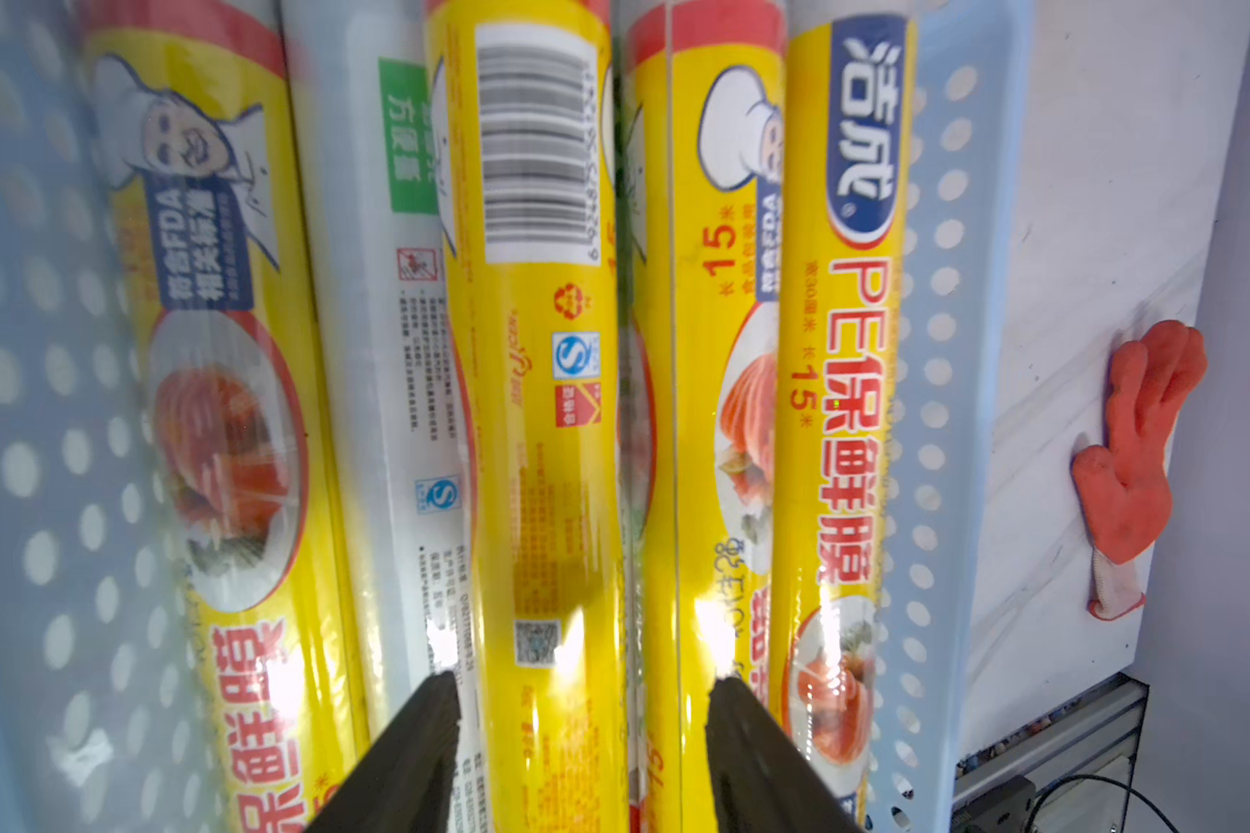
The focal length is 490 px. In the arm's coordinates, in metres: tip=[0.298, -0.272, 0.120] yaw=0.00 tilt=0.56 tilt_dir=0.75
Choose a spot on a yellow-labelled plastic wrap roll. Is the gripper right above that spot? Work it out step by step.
Yellow-labelled plastic wrap roll: at (517, 56)
Going straight down, the gripper lands at: (561, 661)
Offset right in the image ~ -0.008 m
Offset up in the image ~ 0.118 m
Image right, in the arm's axes = (cos(yaw), sin(yaw)) = (cos(0.00), sin(0.00)) = (1.000, 0.000)
Image up, in the arm's axes = (-sin(yaw), cos(yaw)) = (0.000, 1.000)
Move = offset right * image right + offset up * image up = -0.008 * (1.000, 0.000) + 0.118 * (0.000, 1.000) = (-0.008, 0.118) m
Target = tip + move = (0.298, -0.272) + (-0.008, 0.118) = (0.290, -0.154) m
Distance to move = sqrt((-0.008)**2 + 0.118**2) = 0.118 m
Lined up (within 0.02 m)? 0.118 >= 0.02, so no
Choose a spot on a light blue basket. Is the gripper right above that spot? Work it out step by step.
Light blue basket: at (975, 34)
Going straight down, the gripper lands at: (561, 661)
Offset right in the image ~ 0.145 m
Offset up in the image ~ 0.161 m
Image right, in the arm's axes = (cos(yaw), sin(yaw)) = (cos(0.00), sin(0.00)) = (1.000, 0.000)
Image up, in the arm's axes = (-sin(yaw), cos(yaw)) = (0.000, 1.000)
Move = offset right * image right + offset up * image up = 0.145 * (1.000, 0.000) + 0.161 * (0.000, 1.000) = (0.145, 0.161) m
Target = tip + move = (0.298, -0.272) + (0.145, 0.161) = (0.443, -0.111) m
Distance to move = sqrt(0.145**2 + 0.161**2) = 0.217 m
Lined up (within 0.02 m)? 0.217 >= 0.02, so no
